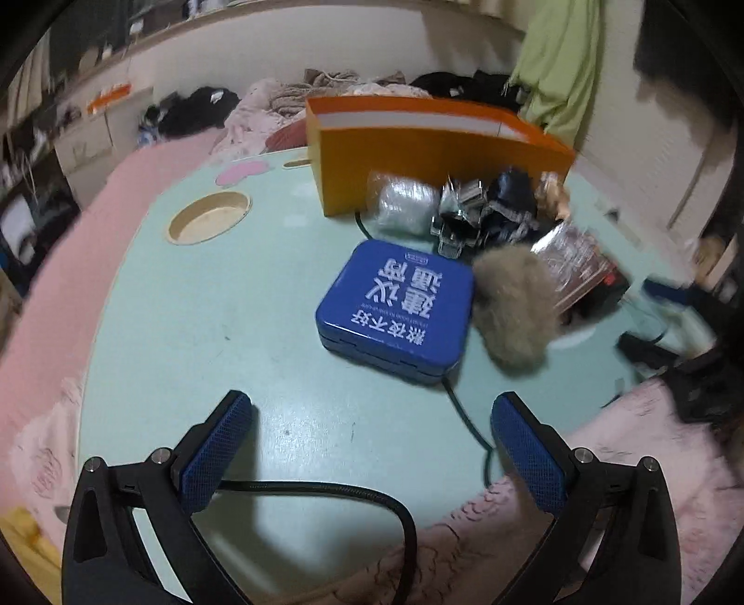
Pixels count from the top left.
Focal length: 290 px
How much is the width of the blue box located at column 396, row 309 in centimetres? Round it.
Roughly 7 centimeters.
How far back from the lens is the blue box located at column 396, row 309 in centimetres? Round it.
Roughly 14 centimeters.
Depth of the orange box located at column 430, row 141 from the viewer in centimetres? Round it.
Roughly 17 centimeters.
